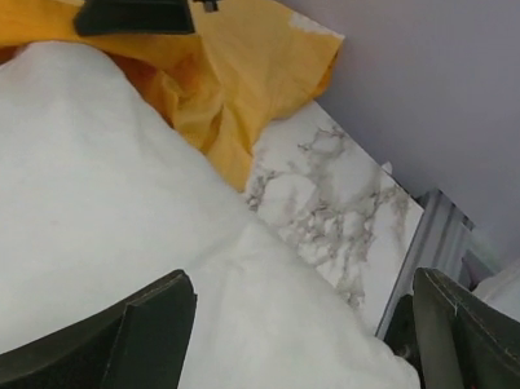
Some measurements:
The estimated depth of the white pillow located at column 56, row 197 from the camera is 22.3 cm.
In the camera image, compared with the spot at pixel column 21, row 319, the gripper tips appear higher.
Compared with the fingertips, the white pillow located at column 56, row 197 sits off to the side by 11.2 cm to the left.
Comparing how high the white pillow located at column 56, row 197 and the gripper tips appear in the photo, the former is higher.
